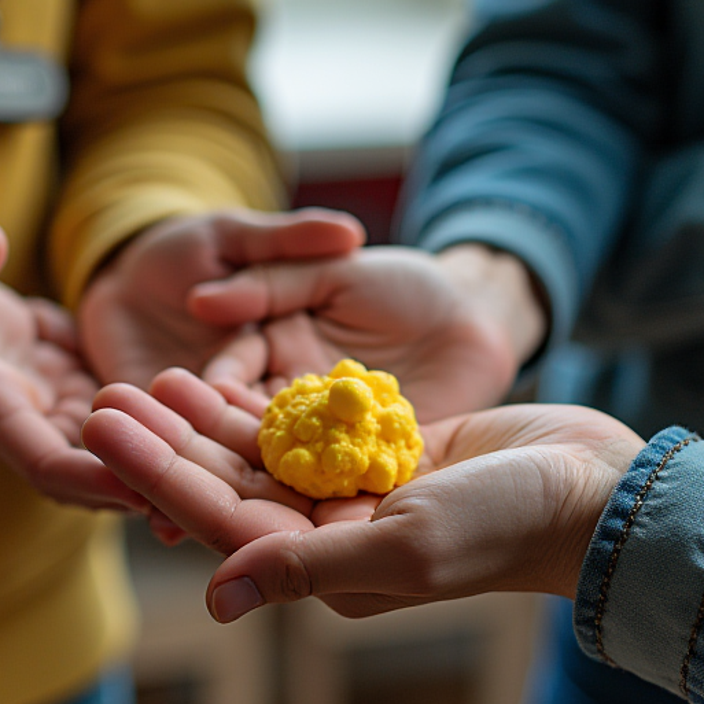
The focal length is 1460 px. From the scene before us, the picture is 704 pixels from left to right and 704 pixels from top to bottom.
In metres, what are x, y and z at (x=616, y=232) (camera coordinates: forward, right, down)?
(1.13, 0.20, -0.09)

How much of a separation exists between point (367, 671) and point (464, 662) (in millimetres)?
212

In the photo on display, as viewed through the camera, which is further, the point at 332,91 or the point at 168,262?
the point at 332,91

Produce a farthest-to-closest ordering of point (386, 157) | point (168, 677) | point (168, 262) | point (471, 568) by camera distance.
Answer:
point (168, 677) > point (386, 157) > point (168, 262) > point (471, 568)

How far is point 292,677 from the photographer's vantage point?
2.30 metres

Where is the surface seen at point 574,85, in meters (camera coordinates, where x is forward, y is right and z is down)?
(1.12, 0.17, -0.20)

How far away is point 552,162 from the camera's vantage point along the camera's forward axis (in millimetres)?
1067

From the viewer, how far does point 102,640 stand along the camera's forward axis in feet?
3.53

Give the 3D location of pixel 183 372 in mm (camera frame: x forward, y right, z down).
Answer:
(875, -102, 12)

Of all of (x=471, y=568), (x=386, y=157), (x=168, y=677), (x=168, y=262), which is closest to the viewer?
(x=471, y=568)

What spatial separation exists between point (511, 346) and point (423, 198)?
0.20m

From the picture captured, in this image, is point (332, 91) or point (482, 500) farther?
point (332, 91)

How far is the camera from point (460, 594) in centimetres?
72

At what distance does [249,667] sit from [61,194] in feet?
4.40

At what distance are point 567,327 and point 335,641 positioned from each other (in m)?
1.35

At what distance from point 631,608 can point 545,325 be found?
1.14ft

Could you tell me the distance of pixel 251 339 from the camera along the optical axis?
985 mm

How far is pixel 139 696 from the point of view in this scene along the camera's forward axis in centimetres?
267

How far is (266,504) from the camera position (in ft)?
2.57

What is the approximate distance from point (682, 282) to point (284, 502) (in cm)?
38

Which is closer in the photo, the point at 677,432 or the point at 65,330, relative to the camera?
the point at 677,432

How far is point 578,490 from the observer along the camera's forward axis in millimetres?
739

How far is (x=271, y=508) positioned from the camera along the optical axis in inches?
30.7
